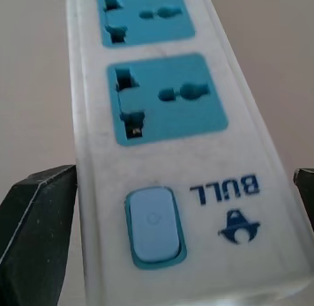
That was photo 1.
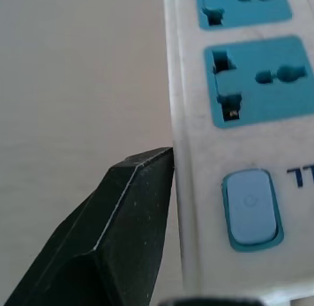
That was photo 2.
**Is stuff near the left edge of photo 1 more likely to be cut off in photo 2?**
no

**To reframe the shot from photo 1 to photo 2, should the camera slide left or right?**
left

